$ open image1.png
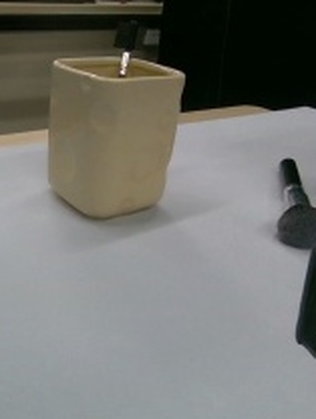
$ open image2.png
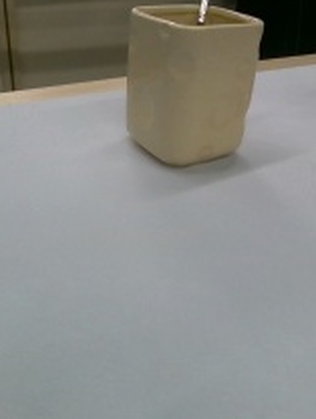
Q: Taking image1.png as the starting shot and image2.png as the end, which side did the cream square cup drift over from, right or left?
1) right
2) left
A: 2) left
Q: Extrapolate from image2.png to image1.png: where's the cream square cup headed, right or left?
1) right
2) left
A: 2) left
